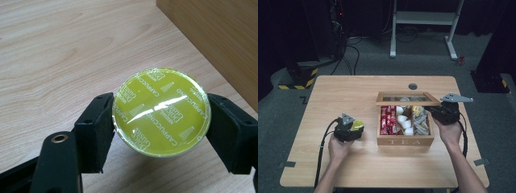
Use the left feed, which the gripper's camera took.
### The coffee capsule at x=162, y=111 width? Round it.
Roughly 5cm.

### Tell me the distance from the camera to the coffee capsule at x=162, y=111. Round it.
About 8cm.

